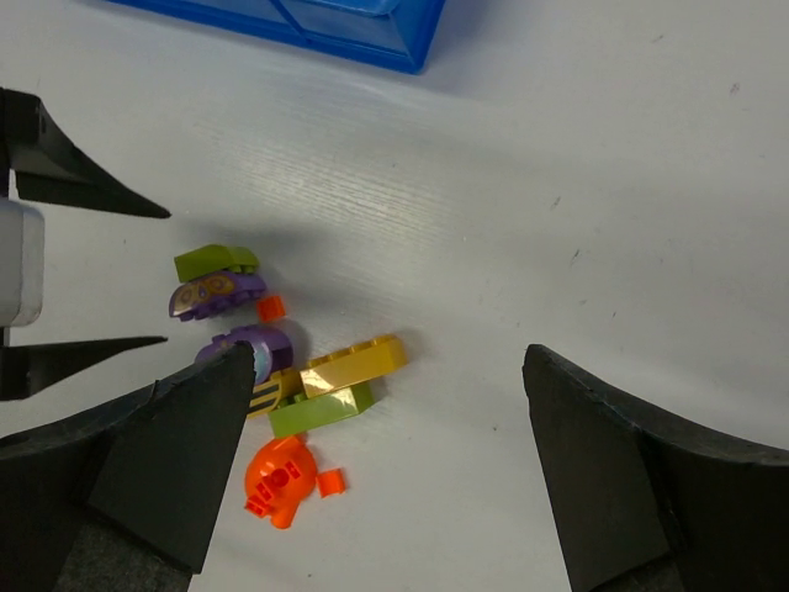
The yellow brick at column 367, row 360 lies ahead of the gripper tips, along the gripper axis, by eight centimetres.
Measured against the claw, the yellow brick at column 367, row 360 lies left.
